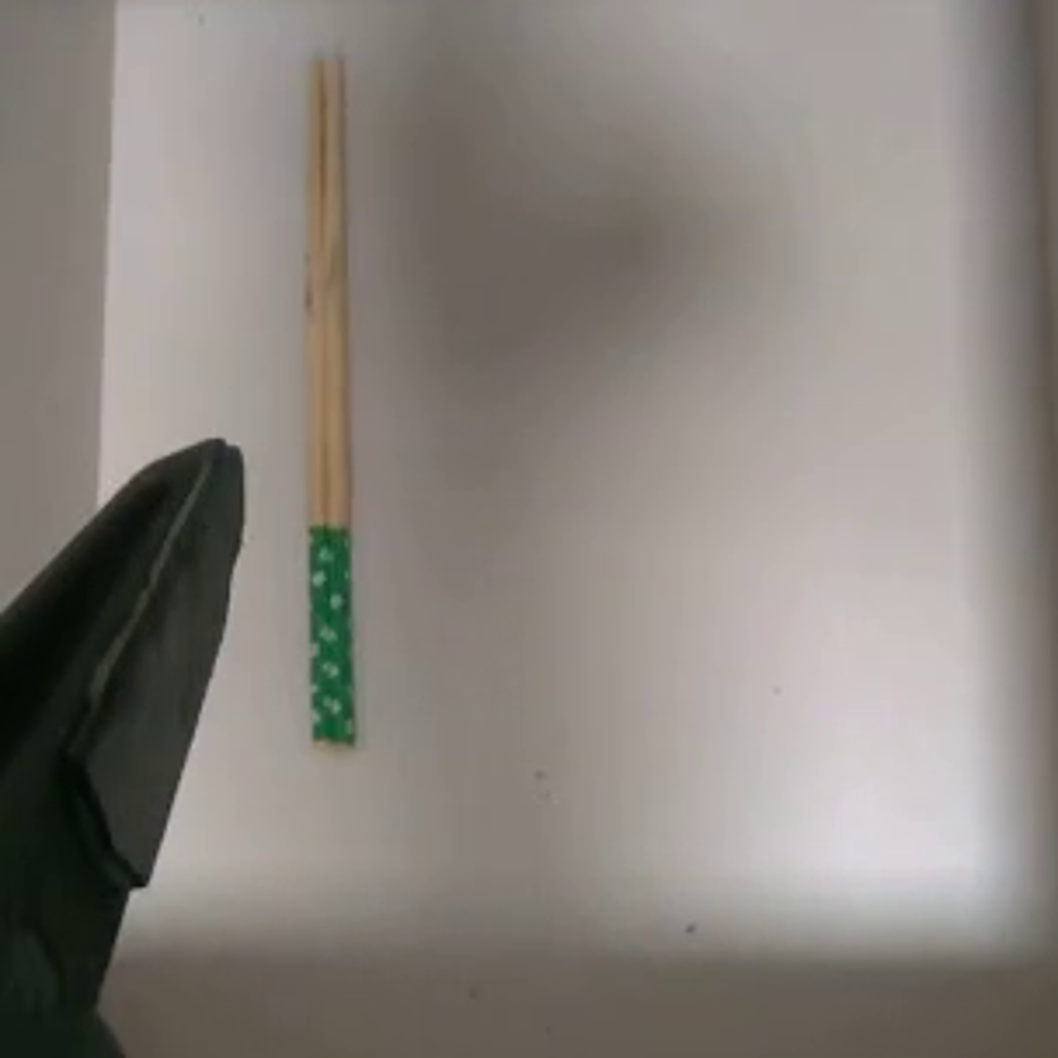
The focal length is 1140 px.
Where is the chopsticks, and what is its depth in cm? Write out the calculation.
Pixel: (332, 408)
Edges: (318, 60), (333, 746)
Size in the image = sqrt((333 - 318)^2 + (746 - 60)^2) = 686 px
Physical size ≈ 25.1 cm
Distance = focal length * physical size / size in the image = 1140 * 25.1 / 686 = 41.7 cm
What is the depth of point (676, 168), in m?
0.41
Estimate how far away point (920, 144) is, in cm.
39.8
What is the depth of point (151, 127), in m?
0.41
